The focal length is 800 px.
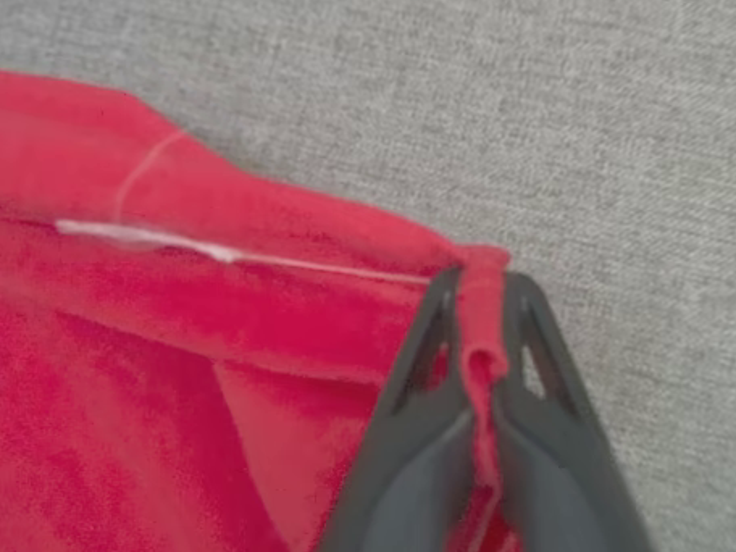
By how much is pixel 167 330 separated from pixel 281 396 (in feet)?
0.080

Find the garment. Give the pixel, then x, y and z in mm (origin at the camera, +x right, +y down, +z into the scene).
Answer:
(68, 418), at (-57, 27, 160)

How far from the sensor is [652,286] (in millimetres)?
137

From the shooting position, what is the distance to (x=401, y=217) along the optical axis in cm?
15.0

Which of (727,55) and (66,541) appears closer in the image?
(727,55)

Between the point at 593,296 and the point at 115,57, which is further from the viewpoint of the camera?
the point at 115,57

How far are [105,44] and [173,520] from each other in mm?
98

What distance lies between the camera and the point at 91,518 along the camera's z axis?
0.157 m

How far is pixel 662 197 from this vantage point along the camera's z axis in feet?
0.454

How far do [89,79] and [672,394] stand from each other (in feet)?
0.434

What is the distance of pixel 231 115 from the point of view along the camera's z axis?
0.162 meters

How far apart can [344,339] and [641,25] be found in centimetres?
8.0

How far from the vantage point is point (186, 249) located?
14.6 centimetres

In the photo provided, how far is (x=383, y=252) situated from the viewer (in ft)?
0.445

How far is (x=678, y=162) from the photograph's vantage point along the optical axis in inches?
5.44

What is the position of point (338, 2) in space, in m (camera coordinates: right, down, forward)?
(-0.006, -0.055, 0.159)

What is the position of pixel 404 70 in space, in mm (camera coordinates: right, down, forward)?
(7, -40, 153)
